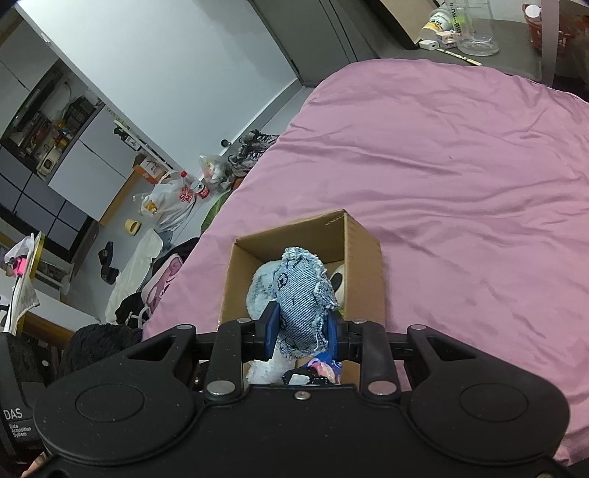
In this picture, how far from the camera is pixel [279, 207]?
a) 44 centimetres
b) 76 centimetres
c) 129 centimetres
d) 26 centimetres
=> a
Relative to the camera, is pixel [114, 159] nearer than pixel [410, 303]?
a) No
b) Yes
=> a
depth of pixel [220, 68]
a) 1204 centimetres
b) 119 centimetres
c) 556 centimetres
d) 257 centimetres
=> b
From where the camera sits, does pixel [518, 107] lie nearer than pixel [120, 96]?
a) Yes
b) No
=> a
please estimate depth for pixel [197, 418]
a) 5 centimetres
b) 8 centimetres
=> a
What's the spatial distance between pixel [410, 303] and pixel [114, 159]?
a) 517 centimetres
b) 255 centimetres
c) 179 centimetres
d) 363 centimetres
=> b
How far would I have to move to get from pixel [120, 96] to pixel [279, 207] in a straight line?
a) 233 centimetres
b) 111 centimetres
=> b
